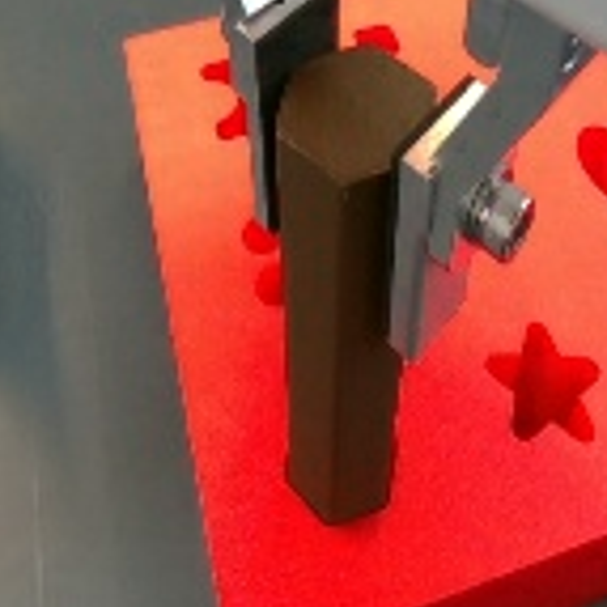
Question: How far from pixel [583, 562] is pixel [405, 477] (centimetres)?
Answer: 5.9 centimeters

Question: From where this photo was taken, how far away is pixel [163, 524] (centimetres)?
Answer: 24.3 centimeters

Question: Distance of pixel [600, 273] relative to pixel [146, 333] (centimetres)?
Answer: 18.3 centimeters

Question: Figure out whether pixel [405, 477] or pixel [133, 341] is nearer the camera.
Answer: Pixel [405, 477]

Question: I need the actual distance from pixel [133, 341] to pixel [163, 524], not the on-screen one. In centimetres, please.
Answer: 6.9 centimeters

